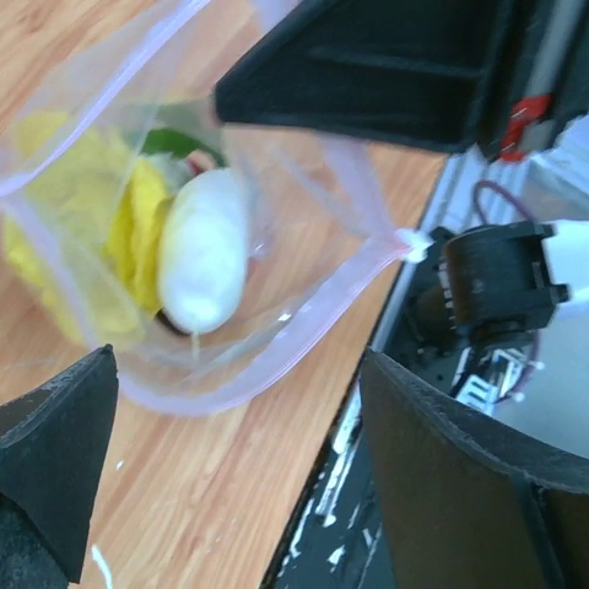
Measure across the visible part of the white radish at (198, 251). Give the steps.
Actual size ≈ 5.1 cm
Endpoints: (160, 251), (248, 251)
Size in pixels = 248 − 160 = 88 px
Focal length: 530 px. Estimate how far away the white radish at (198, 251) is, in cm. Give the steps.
Depth = focal length × actual size ÷ size in pixels = 530 × 5.1 ÷ 88 = 30.7 cm
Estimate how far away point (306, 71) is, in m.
0.159
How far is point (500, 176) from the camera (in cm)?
58.7
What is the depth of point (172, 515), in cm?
40.1
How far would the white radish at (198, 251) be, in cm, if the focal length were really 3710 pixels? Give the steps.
Depth = focal length × actual size ÷ size in pixels = 3710 × 5.1 ÷ 88 = 215.0 cm
